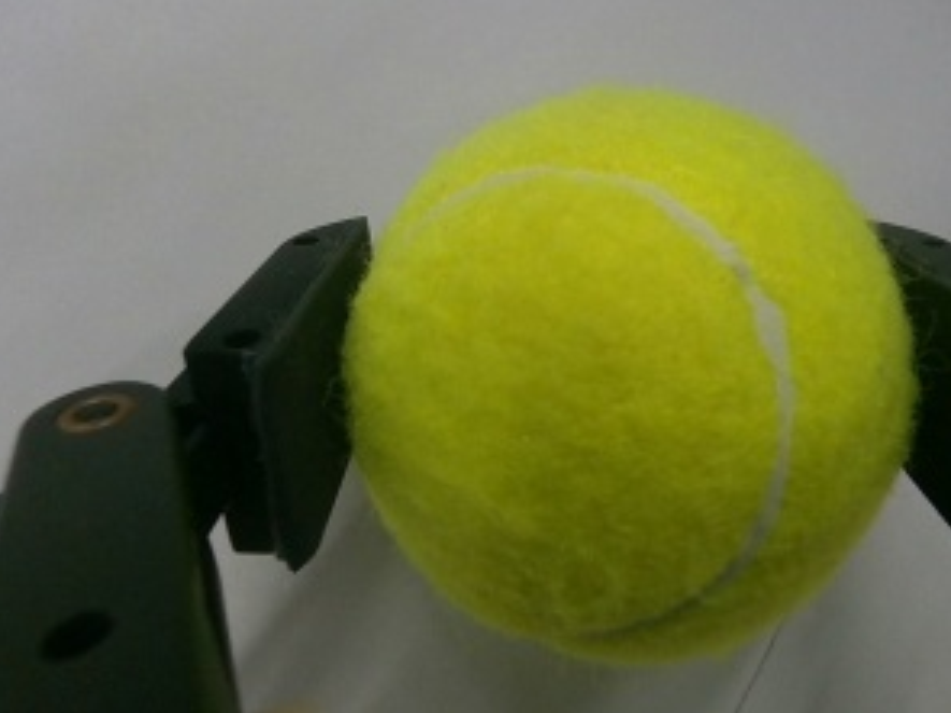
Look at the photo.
**Question:** Edge to edge, how wide is the tennis ball?
**Answer:** 5.0 cm

**Question:** What depth would a depth sensor at the camera report for the tennis ball?
**Answer:** 5.3 cm

